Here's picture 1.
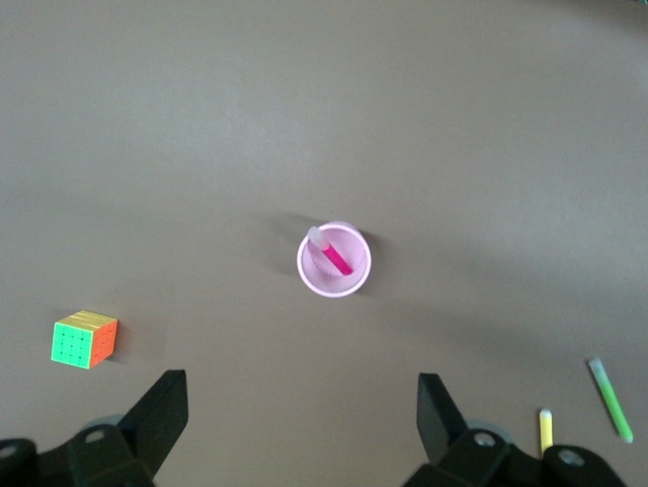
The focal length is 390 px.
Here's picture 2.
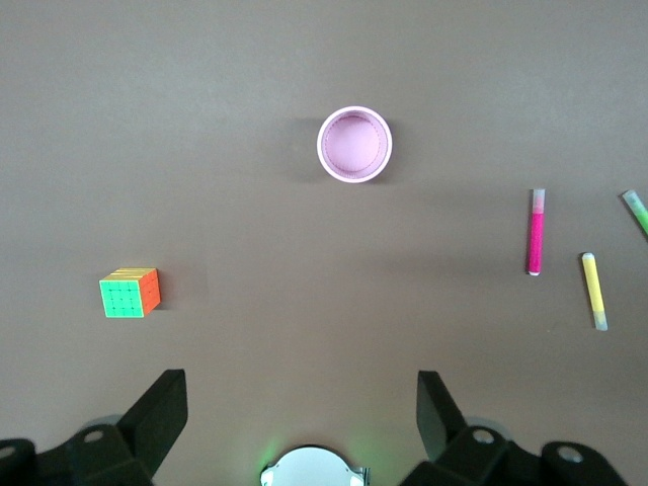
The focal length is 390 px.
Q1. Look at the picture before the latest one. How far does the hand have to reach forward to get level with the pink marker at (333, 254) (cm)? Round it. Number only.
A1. 34

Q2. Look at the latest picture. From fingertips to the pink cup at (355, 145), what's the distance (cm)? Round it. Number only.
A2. 44

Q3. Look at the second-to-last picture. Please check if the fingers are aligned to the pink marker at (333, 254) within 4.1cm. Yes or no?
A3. Yes.

